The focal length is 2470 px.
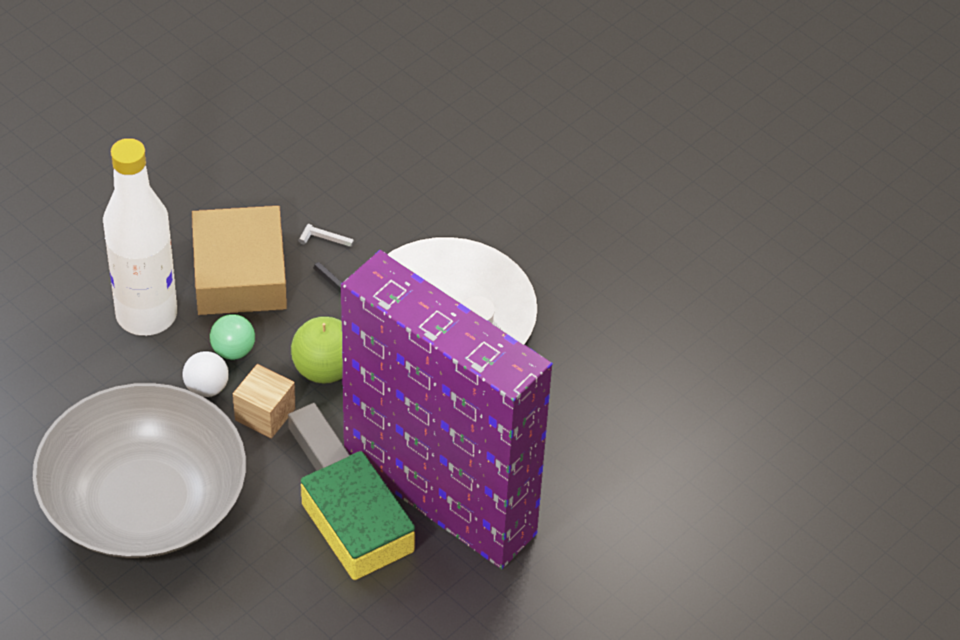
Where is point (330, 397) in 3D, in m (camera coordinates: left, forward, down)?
(0.143, 2.360, 0.074)

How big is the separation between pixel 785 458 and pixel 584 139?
444 mm

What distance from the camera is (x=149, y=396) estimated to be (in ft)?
7.57

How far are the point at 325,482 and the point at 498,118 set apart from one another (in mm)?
526

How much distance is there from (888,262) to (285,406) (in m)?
0.63

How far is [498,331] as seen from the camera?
6.854ft

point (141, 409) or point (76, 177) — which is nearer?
point (141, 409)

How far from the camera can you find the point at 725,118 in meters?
2.61

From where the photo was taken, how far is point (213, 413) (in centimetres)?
229.0

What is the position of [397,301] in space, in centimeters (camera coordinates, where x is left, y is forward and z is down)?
(7.0, 210.6, -1.6)

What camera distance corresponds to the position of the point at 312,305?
243.1cm

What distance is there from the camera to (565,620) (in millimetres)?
2212

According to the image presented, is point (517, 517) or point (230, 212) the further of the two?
point (230, 212)

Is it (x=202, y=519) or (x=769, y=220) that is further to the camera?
(x=769, y=220)

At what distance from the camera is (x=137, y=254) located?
230.7 cm

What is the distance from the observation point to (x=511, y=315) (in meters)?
2.42

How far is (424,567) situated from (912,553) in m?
0.45

